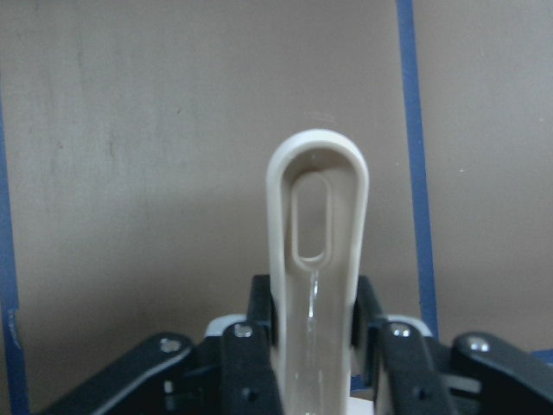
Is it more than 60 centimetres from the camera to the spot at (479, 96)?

no

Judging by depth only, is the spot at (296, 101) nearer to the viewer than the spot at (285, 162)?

no

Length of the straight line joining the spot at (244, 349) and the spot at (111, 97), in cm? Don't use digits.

eighteen centimetres

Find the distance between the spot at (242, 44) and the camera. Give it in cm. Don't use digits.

twenty-three centimetres

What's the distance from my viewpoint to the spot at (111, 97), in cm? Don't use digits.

twenty-three centimetres

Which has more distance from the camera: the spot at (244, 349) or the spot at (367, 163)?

the spot at (367, 163)

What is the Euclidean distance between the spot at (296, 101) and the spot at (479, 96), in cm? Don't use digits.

eleven centimetres

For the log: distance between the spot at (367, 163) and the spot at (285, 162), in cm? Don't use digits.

twelve centimetres

